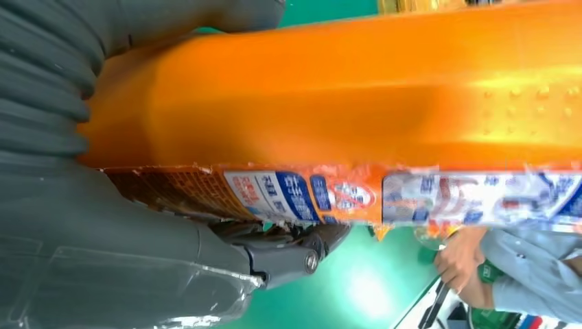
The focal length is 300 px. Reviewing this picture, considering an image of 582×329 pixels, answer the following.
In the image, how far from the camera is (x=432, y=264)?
2.392 ft
